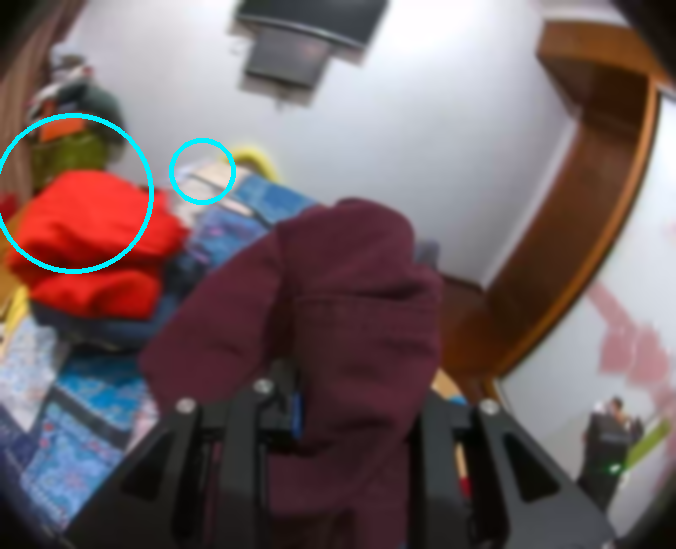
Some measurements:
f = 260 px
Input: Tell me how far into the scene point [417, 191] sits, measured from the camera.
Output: 155 cm
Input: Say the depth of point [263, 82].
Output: 104 cm
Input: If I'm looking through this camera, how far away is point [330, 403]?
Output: 7 cm
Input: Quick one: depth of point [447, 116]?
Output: 125 cm
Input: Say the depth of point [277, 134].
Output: 124 cm
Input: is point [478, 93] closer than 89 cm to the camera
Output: no
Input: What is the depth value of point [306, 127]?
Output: 124 cm
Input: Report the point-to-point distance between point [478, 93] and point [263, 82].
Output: 127 cm
